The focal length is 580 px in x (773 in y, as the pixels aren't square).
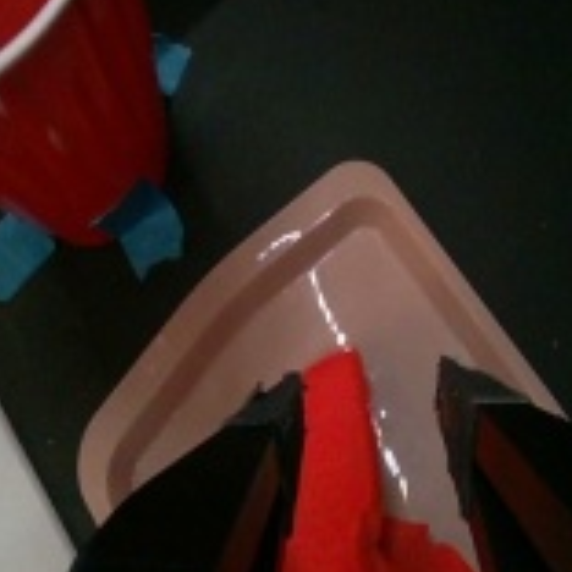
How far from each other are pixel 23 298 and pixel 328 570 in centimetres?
14.2

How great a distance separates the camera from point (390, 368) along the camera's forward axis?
0.709ft

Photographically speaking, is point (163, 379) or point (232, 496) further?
point (163, 379)

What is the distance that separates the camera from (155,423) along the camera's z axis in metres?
0.217

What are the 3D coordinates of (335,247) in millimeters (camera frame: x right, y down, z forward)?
(20, -11, 229)

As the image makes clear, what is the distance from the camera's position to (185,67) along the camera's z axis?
254mm

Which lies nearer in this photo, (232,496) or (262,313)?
(232,496)

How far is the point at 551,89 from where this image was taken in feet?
0.770

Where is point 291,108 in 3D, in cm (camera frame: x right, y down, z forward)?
(0.3, -5.5, 24.4)

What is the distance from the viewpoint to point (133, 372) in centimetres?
21.6

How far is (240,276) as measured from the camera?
0.221 metres

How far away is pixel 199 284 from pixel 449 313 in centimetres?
9.5

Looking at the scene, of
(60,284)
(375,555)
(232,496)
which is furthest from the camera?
(60,284)

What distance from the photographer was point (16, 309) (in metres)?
0.235

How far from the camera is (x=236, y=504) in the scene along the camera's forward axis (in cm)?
8.6

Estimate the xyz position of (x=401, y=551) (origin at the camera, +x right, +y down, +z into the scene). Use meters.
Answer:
(0.040, 0.069, 0.192)

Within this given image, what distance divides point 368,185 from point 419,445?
7.7 cm

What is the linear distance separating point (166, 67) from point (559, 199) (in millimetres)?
169

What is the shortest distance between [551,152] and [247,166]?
4.92 inches

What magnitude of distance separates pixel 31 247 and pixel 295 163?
0.108m

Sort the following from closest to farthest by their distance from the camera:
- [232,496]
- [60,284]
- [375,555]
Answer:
[232,496], [375,555], [60,284]

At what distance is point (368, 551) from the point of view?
0.617 ft

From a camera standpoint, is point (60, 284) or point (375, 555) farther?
point (60, 284)
